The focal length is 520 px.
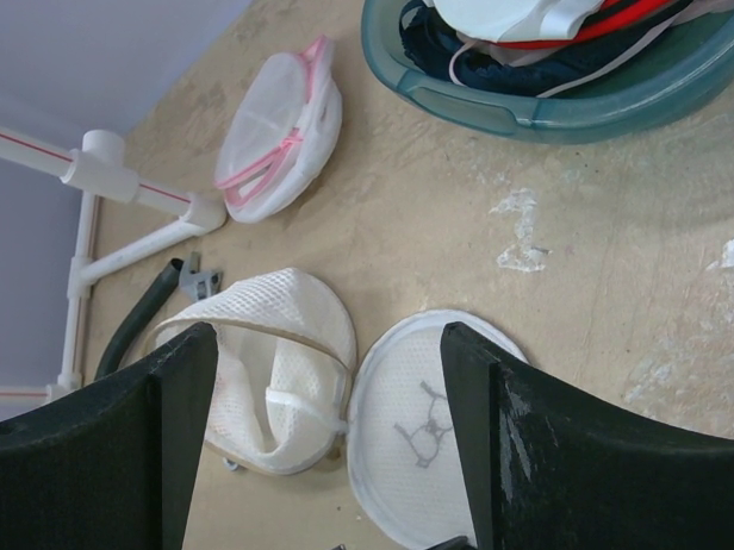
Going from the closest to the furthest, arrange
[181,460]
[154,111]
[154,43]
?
[181,460]
[154,43]
[154,111]

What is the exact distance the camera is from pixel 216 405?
42.8 cm

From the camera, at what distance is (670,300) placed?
0.942ft

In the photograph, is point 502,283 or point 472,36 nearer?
point 472,36

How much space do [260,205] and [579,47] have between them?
11.17 inches

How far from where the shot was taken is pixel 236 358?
1.462 feet

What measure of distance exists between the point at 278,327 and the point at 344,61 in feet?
0.917

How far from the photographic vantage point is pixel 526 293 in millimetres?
339

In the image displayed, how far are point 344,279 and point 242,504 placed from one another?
0.766 ft

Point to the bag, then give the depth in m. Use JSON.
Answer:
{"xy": [324, 344], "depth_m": 0.386}

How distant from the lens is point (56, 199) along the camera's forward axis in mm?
924

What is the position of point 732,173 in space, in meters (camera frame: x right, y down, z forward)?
(0.190, -0.053, 0.281)

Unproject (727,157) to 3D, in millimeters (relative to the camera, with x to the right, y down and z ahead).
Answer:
(189, -62, 283)

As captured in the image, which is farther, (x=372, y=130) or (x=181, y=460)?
(x=372, y=130)

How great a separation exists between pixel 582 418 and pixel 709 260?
246 millimetres

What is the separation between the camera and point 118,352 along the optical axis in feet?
2.143

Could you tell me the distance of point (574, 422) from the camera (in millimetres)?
80

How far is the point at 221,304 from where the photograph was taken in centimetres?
39.7
